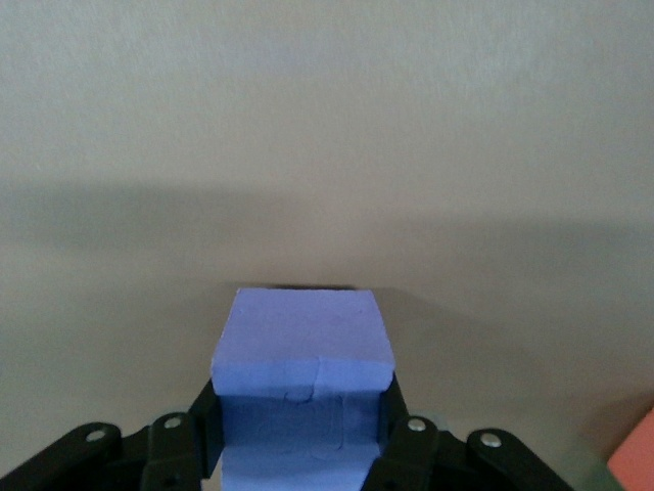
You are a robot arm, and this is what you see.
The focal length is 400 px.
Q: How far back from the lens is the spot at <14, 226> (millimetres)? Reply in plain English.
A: The distance between the lens and the spot at <14, 226> is 190 mm.
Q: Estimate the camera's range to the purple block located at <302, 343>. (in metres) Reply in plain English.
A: The depth of the purple block located at <302, 343> is 0.137 m.
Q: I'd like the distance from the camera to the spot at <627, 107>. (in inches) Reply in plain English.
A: Looking through the camera, the spot at <627, 107> is about 6.9 in away.
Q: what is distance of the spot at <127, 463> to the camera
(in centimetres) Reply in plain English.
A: The spot at <127, 463> has a depth from the camera of 10.4 cm.
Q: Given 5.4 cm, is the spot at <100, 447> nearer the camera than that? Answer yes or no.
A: no
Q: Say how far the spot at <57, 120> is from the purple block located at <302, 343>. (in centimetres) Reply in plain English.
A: Measured in 3D, the distance from the spot at <57, 120> to the purple block located at <302, 343> is 15.0 cm.
